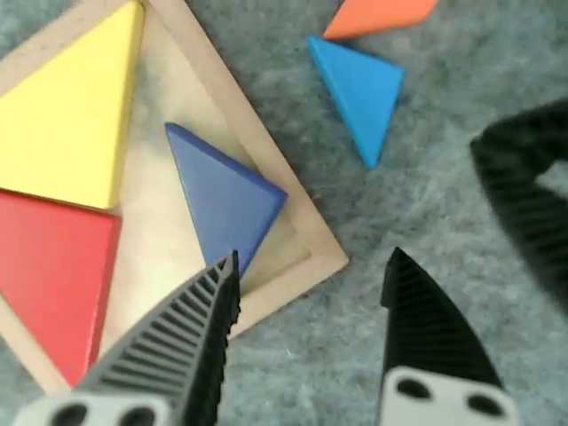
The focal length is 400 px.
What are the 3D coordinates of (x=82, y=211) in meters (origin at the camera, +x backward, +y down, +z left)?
(-0.134, 0.000, 0.065)

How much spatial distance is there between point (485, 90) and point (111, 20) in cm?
10.9

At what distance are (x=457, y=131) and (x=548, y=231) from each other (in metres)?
0.047

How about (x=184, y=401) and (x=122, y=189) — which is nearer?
(x=184, y=401)

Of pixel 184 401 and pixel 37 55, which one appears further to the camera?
pixel 37 55

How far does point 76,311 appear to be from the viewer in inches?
5.62

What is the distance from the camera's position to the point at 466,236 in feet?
0.421

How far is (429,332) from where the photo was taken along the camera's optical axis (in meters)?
0.090

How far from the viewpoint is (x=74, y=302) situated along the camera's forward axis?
14.2cm

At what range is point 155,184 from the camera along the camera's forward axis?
133 mm

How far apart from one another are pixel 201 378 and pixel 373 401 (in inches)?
3.29

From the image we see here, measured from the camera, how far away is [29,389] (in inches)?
6.19

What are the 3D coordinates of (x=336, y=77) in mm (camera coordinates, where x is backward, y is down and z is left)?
(-117, -39, -17)

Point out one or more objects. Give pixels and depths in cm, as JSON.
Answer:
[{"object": "dark blue triangle", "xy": [222, 199], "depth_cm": 12.5}]

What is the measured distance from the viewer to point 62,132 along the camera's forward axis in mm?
128

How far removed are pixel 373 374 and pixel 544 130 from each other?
0.093 metres

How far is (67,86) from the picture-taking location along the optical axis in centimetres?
12.4
